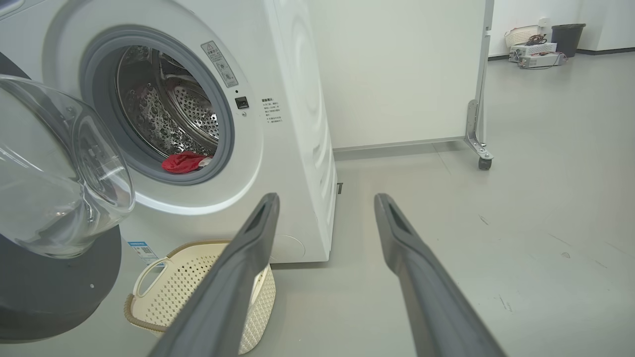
the camera and pixel <95, 224> less than 0.1 m apart? Return a boolean.
false
which one closer to camera, pixel <562, 168> or pixel <553, 253>?
pixel <553, 253>
Checking: how far is pixel <487, 193> from my camera right now in m? Just the number.
0.834
